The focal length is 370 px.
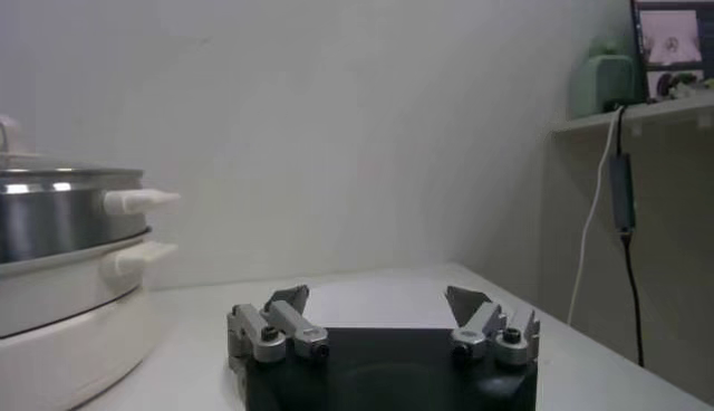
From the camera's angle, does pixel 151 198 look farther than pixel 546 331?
No

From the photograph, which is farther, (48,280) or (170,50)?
(170,50)

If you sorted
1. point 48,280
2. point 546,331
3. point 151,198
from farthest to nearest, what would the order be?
point 546,331
point 151,198
point 48,280

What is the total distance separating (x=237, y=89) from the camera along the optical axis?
0.69m

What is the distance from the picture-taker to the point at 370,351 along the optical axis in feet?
0.50

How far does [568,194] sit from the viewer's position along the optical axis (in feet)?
2.78

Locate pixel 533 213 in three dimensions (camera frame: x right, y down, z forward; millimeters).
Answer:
(397, 15, 837)

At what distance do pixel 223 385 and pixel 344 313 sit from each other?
206 mm

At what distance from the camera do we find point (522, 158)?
0.82 meters

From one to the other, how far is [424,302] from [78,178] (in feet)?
1.51

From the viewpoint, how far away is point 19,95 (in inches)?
24.81

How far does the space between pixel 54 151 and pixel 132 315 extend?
0.46 m

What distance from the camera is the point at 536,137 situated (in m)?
0.82

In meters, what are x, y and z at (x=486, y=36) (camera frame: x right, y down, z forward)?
(0.268, -0.363, 0.773)

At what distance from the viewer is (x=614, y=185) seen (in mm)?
623

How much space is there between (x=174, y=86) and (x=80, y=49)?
0.16 metres

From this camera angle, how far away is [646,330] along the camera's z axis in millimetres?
860
